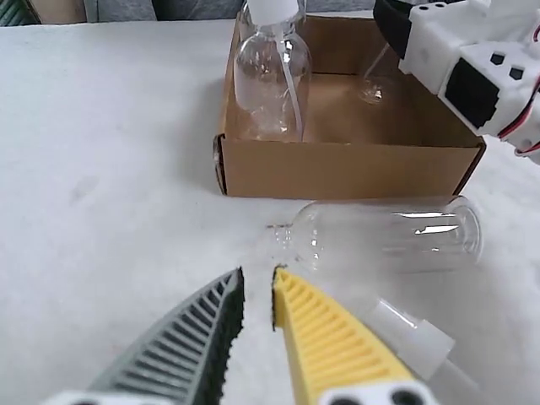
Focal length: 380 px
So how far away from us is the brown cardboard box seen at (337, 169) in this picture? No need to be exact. From the lens, the brown cardboard box seen at (337, 169) is about 22 centimetres away.
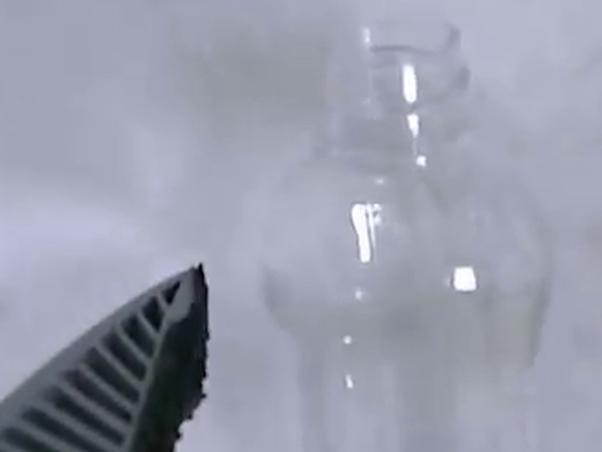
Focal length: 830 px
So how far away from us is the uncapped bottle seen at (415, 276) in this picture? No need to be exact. From the lens, the uncapped bottle seen at (415, 276) is about 14 centimetres away.
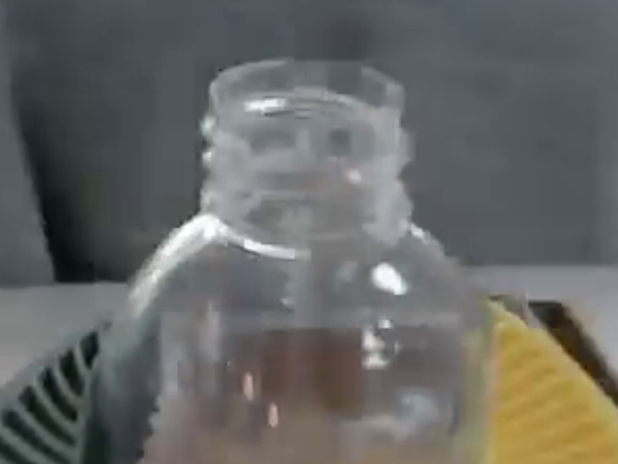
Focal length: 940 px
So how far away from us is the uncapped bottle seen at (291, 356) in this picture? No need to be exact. From the lens, the uncapped bottle seen at (291, 356) is about 9 centimetres away.
